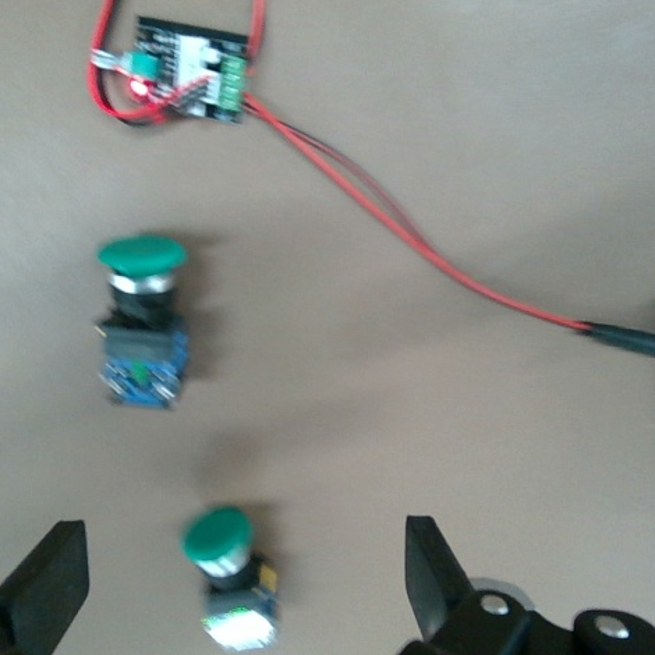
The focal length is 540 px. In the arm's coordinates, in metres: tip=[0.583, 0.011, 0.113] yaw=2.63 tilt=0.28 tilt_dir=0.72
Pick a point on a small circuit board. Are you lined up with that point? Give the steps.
Small circuit board: pixel (190, 52)
Going straight down, the gripper lands at: (285, 365)
Gap right in the image ≈ -0.036 m
Gap up in the image ≈ 0.146 m
Image right, in the arm's axes = (cos(yaw), sin(yaw)) = (cos(2.63), sin(2.63)) = (-0.872, 0.490)
Image up, in the arm's axes = (-sin(yaw), cos(yaw)) = (-0.490, -0.872)
Move = gap right * image right + gap up * image up = -0.036 * (-0.872, 0.490) + 0.146 * (-0.490, -0.872) = (-0.040, -0.145) m
Goal = tip + move = (0.583, 0.011) + (-0.040, -0.145) = (0.543, -0.134) m
Length of the move = sqrt((-0.040)^2 + (-0.145)^2) = 0.150 m
Lined up (within 0.02 m)? 0.150 >= 0.02, so no
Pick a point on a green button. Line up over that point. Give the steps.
Green button: pixel (141, 257)
Going straight down, the gripper lands at: (285, 365)
Gap right in the image ≈ -0.060 m
Gap up in the image ≈ 0.062 m
Image right, in the arm's axes = (cos(yaw), sin(yaw)) = (cos(2.63), sin(2.63)) = (-0.872, 0.490)
Image up, in the arm's axes = (-sin(yaw), cos(yaw)) = (-0.490, -0.872)
Move = gap right * image right + gap up * image up = -0.060 * (-0.872, 0.490) + 0.062 * (-0.490, -0.872) = (0.022, -0.083) m
Goal = tip + move = (0.583, 0.011) + (0.022, -0.083) = (0.605, -0.072) m
Length of the move = sqrt(0.022^2 + (-0.083)^2) = 0.086 m
Lined up before moving (within 0.02 m)? 0.086 >= 0.02, so no
